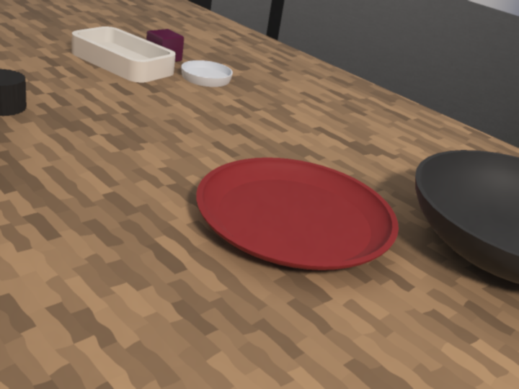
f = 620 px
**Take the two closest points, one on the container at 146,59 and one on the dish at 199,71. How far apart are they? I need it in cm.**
0.7 centimeters

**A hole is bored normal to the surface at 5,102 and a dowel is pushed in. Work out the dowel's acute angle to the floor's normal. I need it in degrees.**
90 deg

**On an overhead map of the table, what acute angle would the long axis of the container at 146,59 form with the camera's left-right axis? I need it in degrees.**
37 deg

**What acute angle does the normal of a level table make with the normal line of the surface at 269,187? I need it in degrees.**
0 deg

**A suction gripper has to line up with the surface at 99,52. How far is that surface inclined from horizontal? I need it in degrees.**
90 deg

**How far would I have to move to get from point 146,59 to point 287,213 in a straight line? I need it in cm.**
25.6 centimeters

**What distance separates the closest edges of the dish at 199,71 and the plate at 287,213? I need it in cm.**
17.3 centimeters

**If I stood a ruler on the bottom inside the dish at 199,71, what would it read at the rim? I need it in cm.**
0.7 centimeters

